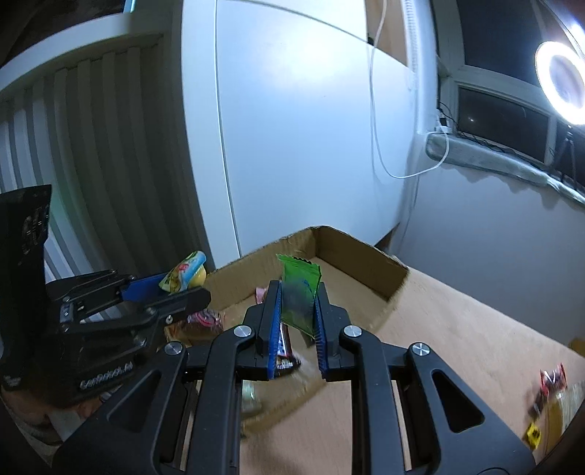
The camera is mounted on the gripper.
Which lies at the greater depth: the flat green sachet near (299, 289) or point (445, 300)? point (445, 300)
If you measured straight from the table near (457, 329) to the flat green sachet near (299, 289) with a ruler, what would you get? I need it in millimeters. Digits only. 266
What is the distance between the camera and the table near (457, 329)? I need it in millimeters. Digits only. 220
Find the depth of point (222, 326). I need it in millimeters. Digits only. 219
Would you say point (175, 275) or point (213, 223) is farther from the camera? point (213, 223)
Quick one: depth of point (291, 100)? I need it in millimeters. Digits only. 255
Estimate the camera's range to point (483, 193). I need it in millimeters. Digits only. 484
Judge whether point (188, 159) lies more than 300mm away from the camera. no
